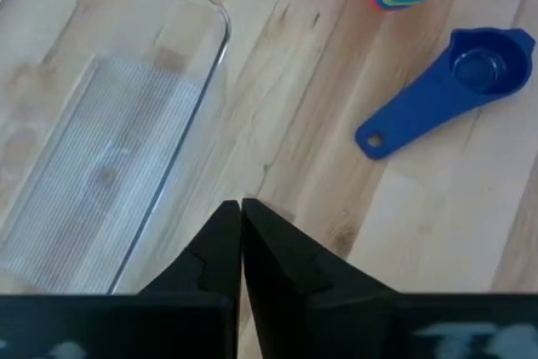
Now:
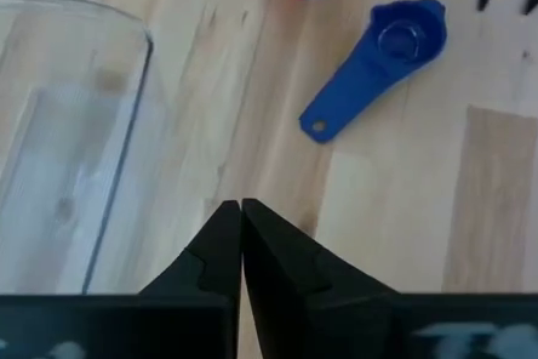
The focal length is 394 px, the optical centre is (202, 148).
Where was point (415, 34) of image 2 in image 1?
[494, 65]
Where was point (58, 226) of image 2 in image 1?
[98, 193]
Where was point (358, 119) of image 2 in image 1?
[417, 142]
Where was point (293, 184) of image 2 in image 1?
[338, 196]
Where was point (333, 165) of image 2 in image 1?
[382, 184]
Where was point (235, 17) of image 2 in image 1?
[307, 18]
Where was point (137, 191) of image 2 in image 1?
[180, 173]
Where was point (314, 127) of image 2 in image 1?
[369, 142]
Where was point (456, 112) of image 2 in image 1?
[524, 153]
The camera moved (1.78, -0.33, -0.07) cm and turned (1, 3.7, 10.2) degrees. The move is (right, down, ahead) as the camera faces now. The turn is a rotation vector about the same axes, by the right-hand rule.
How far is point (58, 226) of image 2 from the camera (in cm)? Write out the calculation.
In image 1: (98, 193)
Lens distortion: small
Corrected for the turn = (98, 193) rotated by (-1, -3.7, -10.2) degrees = (81, 221)
Shift in x = 81 − 58 = 23 px
Pixels from centre = 81 − 202 = -121 px
Depth = (focal length × move right − pixels from centre × move ahead) / shift = (394 × 1.78 − (-121) × (-0.07)) / 23 = (701.32 − 8.47) / 23 = 692.85 / 23 = 30.1 cm
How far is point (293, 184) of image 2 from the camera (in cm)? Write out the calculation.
In image 1: (338, 196)
Lens distortion: small
Corrected for the turn = (338, 196) rotated by (-1, -3.7, -10.2) degrees = (317, 180)
Shift in x = 317 − 293 = 24 px
Pixels from centre = 317 − 202 = 115 px
Depth = (focal length × move right − pixels from centre × move ahead) / shift = (394 × 1.78 − 115 × (-0.07)) / 24 = (701.32 − (-8.05)) / 24 = 709.37 / 24 = 29.6 cm
